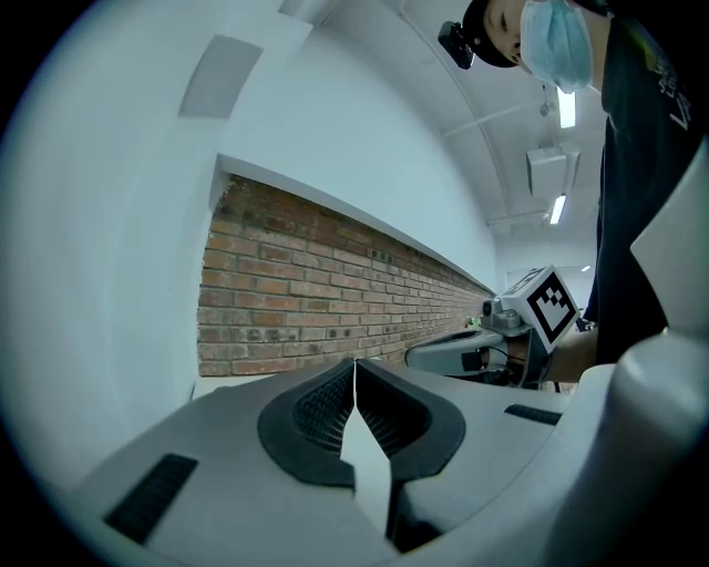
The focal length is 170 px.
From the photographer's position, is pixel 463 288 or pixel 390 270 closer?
pixel 390 270

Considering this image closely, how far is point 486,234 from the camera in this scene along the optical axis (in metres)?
2.817

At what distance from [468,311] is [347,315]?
7.222 feet

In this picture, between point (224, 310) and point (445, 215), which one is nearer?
point (224, 310)

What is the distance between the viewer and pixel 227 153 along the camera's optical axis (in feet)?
1.093

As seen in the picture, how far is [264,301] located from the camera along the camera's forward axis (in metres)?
0.549

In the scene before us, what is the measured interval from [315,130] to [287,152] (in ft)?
0.615

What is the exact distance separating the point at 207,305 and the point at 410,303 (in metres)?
1.112

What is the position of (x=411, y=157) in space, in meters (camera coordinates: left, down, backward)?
(-0.382, -0.845, -0.959)

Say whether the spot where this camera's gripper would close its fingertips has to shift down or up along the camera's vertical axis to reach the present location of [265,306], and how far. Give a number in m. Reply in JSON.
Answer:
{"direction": "down", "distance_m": 0.038}

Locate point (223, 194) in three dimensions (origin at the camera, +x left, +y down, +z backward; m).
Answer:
(0.462, -0.302, -0.452)

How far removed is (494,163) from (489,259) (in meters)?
1.788

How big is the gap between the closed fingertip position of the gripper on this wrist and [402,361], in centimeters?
112.7

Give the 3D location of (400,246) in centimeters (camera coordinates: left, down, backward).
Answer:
(-29.7, -22.9, -107.3)

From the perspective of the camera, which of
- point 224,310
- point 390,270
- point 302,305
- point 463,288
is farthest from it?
point 463,288

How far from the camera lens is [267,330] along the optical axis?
1.804 feet

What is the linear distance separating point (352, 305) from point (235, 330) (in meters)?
0.512

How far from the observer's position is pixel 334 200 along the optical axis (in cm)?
59.8

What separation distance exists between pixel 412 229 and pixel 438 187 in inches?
27.27

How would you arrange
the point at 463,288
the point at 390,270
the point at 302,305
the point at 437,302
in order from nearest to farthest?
the point at 302,305 → the point at 390,270 → the point at 437,302 → the point at 463,288

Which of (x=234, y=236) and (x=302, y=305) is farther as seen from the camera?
(x=302, y=305)

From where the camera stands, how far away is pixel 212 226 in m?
0.437

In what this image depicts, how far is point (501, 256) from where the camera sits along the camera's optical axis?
134.97 inches

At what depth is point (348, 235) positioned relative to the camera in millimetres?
801

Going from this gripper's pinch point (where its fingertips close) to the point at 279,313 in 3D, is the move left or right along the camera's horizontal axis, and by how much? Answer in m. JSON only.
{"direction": "left", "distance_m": 0.291}

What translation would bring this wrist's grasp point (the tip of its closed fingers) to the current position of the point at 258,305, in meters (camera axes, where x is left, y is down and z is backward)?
(0.350, 0.033, -0.426)

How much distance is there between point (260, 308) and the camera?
540mm
